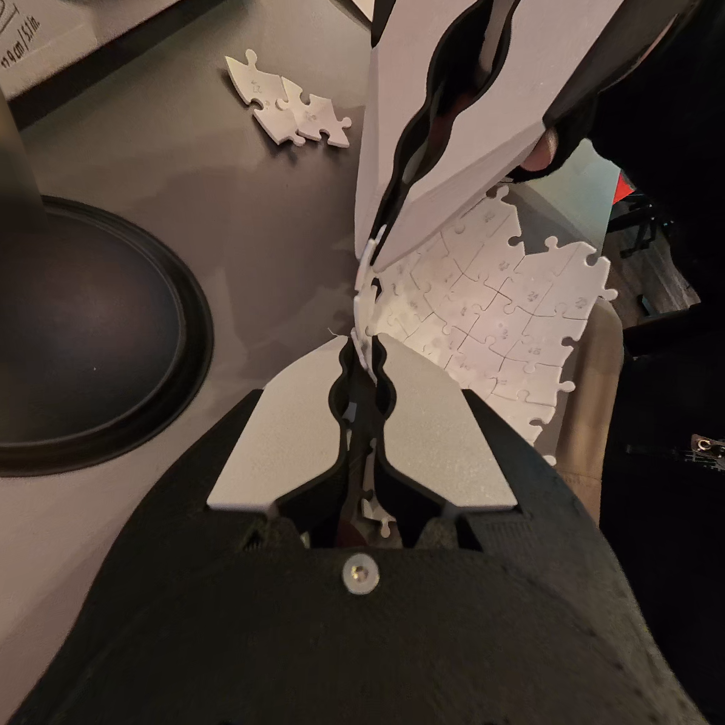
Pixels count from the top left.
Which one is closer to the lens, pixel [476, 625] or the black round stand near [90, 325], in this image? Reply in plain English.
Pixel [476, 625] is nearer the lens.
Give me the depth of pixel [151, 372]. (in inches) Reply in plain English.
Roughly 4.0 inches from the viewpoint.
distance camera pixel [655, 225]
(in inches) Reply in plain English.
Close to 87.3 inches.
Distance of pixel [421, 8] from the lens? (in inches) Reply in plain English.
Maybe 3.6 inches.
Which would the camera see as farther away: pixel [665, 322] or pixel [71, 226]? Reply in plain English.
Pixel [665, 322] sits farther back.
